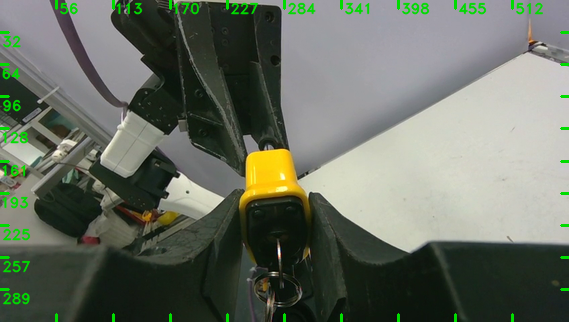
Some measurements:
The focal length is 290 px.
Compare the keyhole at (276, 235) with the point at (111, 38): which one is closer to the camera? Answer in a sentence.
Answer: The nearer one is the keyhole at (276, 235).
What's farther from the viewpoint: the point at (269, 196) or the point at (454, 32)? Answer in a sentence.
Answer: I think the point at (454, 32).
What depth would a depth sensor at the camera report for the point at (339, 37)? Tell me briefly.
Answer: 672 millimetres, roughly.
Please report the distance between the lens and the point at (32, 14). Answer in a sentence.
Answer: The depth is 535 millimetres.
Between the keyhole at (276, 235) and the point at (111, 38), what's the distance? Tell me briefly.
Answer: ~636 millimetres
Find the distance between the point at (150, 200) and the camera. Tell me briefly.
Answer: 497 millimetres.
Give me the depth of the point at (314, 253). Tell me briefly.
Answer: Roughly 120 millimetres from the viewpoint.
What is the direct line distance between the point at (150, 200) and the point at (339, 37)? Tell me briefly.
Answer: Around 533 millimetres, point to point.
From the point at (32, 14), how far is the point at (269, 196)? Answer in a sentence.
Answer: That's roughly 684 millimetres.
